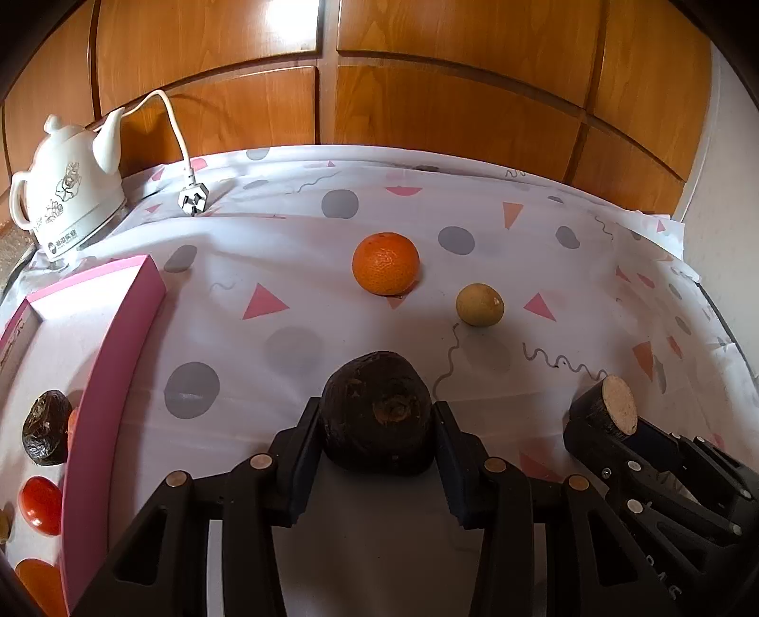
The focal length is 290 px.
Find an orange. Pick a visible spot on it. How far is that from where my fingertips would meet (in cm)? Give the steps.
Where the fingertips would meet: at (376, 405), depth ~ 13.1 cm
Orange: at (385, 263), depth ~ 15.9 cm
Ahead = object depth - fingertip depth = 15.9 - 13.1 = 2.8 cm
Right of the fingertips ~ 0.5 cm
Down from the fingertips ~ -7.1 cm
Straight-line distance = sqrt(ahead**2 + right**2 + down**2) = sqrt(2.8**2 + 0.5**2 + (-7.1)**2) = 7.6 cm
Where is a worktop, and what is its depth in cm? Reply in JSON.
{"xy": [569, 285], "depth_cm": 20.7}
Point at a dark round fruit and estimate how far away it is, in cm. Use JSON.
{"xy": [377, 408], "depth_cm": 9.8}
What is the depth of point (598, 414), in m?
0.104
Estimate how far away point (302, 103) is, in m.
0.280
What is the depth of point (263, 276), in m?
0.176
